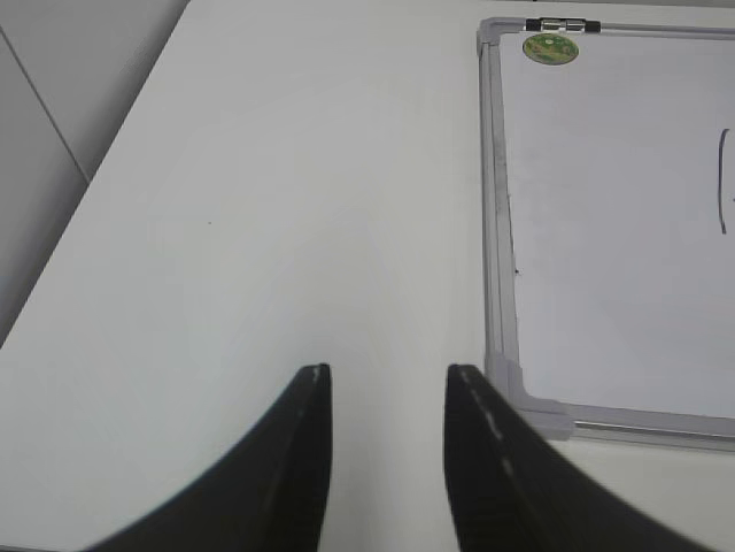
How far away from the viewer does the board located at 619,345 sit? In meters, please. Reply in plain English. The board located at 619,345 sits 0.364 meters from the camera.
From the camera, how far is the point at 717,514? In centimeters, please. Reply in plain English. The point at 717,514 is at a depth of 30.3 centimeters.
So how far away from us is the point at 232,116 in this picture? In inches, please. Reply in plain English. Looking through the camera, the point at 232,116 is about 19.7 inches away.
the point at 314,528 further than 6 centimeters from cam Yes
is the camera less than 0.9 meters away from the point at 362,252 Yes
